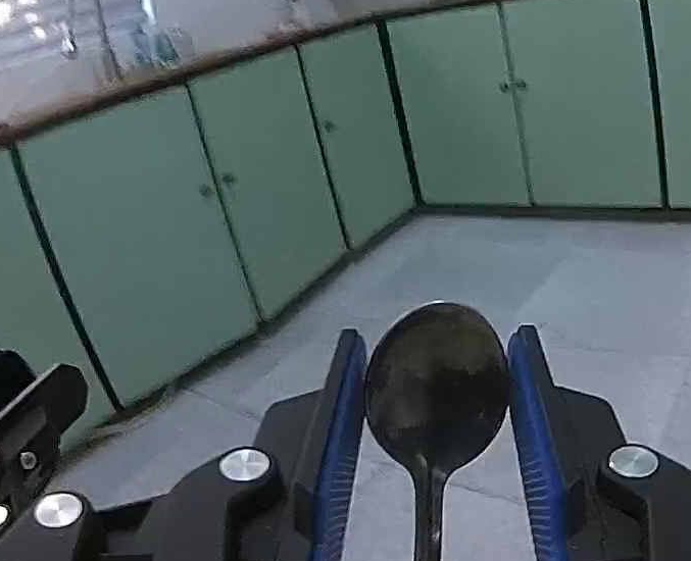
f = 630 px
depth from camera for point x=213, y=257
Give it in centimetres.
163
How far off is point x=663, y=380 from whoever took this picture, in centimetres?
116
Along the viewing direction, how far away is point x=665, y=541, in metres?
0.06
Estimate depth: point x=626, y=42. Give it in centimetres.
157
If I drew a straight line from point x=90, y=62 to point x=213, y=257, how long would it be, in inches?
32
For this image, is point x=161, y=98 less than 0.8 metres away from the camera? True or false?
false
